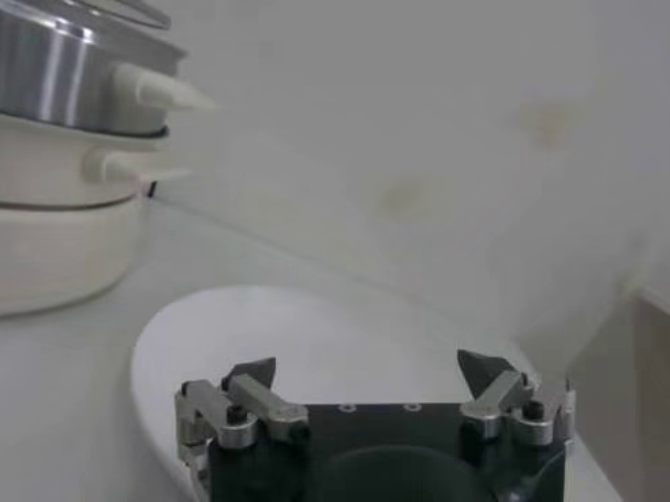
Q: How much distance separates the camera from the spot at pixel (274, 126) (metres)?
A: 0.66 m
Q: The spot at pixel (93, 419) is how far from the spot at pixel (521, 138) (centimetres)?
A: 61 cm
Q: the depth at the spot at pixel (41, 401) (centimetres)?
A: 28 cm
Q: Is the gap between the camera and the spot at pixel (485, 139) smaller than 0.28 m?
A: No
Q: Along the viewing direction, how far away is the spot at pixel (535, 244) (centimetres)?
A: 67 cm
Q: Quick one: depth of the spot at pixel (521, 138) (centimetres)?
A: 64 cm
